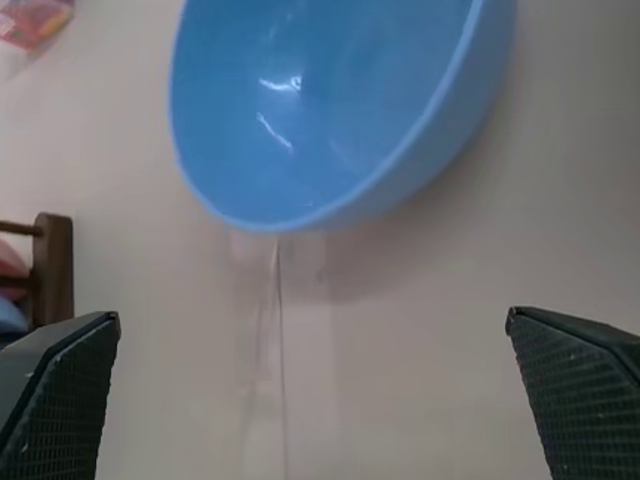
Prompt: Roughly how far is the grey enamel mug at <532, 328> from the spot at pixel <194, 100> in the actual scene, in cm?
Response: This photo doesn't show any grey enamel mug.

